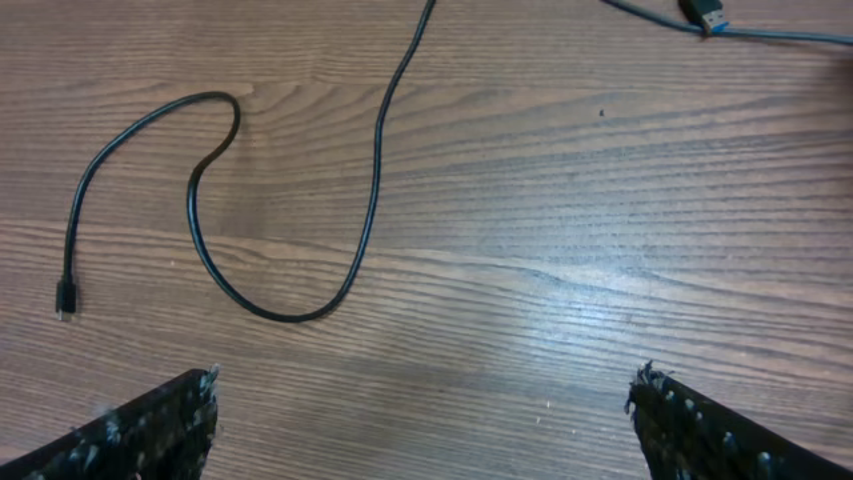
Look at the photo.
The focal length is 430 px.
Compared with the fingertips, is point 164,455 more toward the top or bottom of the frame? bottom
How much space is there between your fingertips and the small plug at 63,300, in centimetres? 33.0 cm
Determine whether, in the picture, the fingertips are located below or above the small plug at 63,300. below
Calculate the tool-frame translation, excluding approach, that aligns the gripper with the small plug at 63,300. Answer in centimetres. left: 25.8 cm; down: 9.9 cm
